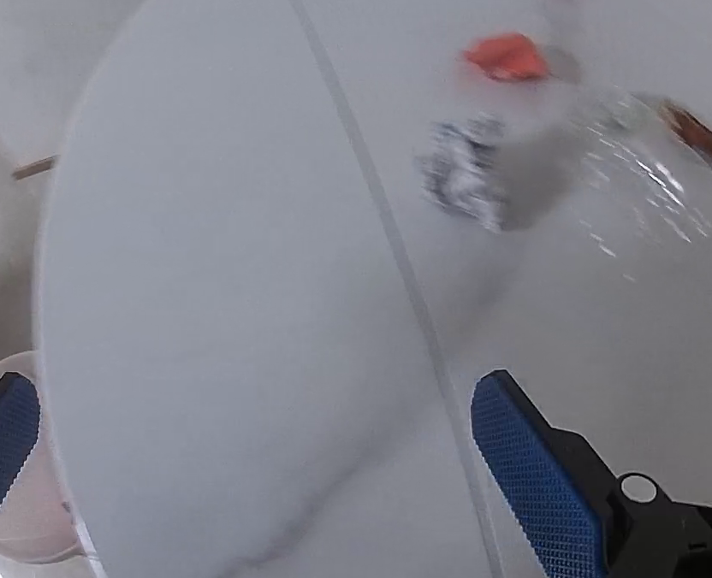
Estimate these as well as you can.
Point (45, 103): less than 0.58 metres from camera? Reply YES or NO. NO
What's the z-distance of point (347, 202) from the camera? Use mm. It's 342 millimetres away.
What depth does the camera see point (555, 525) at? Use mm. Maybe 83 millimetres.
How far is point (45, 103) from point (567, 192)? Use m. Somewhere around 1.405 metres.
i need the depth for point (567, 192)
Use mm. Approximately 338 millimetres.
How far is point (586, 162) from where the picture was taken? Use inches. Around 13.7 inches.
